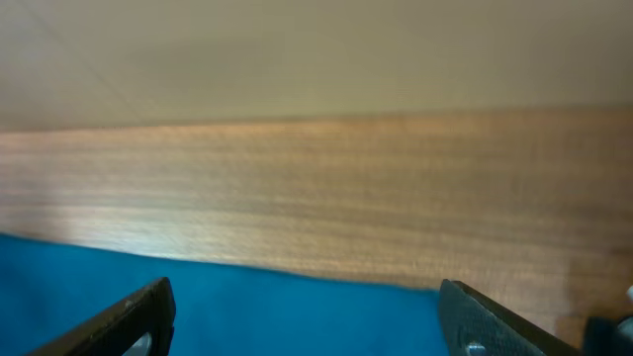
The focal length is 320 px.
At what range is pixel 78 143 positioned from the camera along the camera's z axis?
0.357 m

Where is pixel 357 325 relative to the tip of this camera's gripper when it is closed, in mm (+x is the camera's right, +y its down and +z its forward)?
(33, 75, 141)

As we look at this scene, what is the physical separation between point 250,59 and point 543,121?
10.22 inches

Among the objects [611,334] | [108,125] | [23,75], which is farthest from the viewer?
[108,125]

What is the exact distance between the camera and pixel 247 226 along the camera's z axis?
0.283 m

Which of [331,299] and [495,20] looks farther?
[331,299]

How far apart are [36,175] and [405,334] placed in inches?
15.88

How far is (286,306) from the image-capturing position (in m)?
0.249

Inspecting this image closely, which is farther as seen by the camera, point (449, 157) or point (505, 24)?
point (449, 157)

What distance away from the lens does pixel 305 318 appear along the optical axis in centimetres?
24.3

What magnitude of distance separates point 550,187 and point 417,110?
0.126 meters

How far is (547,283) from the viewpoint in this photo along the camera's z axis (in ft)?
0.751

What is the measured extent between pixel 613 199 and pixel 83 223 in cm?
46.3

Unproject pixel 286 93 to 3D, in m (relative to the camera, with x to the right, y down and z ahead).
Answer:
(-0.024, -0.075, 0.289)

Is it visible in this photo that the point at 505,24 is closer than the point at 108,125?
Yes

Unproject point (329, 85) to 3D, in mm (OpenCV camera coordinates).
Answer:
(14, -79, 275)

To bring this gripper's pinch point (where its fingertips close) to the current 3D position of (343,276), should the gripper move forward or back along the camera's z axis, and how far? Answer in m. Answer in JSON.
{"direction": "forward", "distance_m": 0.158}

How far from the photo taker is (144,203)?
1.016 ft

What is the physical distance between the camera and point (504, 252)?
24.2cm

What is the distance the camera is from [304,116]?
32.1 centimetres

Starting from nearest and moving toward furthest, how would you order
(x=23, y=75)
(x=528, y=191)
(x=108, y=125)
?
(x=528, y=191)
(x=23, y=75)
(x=108, y=125)

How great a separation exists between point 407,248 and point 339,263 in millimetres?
55

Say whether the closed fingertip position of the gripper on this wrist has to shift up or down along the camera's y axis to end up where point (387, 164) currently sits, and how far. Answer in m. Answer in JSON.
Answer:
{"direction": "up", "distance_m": 0.046}

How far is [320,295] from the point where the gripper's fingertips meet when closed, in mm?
164

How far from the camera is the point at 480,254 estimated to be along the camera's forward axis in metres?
0.244

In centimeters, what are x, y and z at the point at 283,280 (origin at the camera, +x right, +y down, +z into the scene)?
(-2.4, 8.3, 25.8)

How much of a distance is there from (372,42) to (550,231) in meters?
0.197
